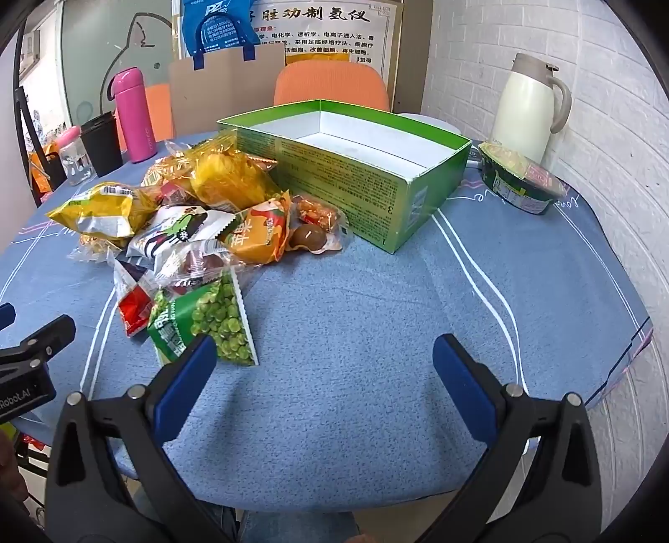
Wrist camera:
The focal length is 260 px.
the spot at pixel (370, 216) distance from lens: 20 centimetres
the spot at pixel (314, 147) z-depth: 20 centimetres
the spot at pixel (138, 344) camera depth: 14 centimetres
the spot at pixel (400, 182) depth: 17 centimetres
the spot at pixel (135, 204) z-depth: 16 centimetres
